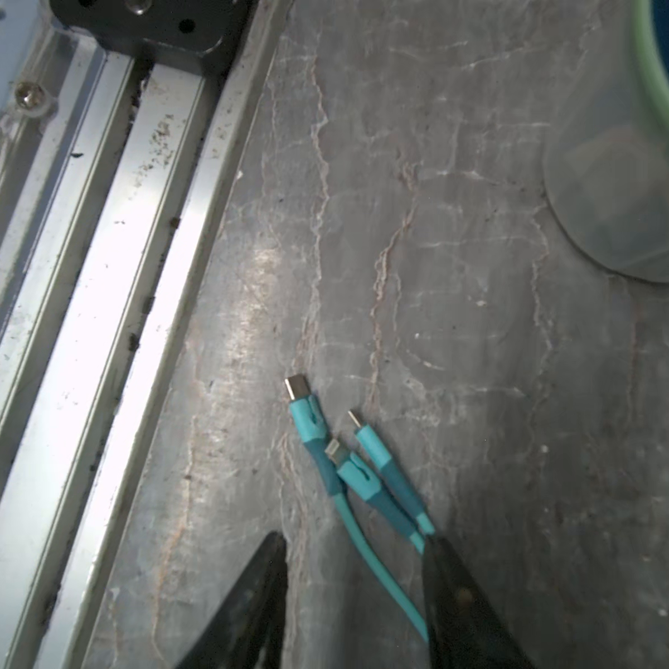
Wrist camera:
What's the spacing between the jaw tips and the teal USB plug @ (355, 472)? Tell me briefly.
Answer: The teal USB plug @ (355, 472) is 2.9 cm away.
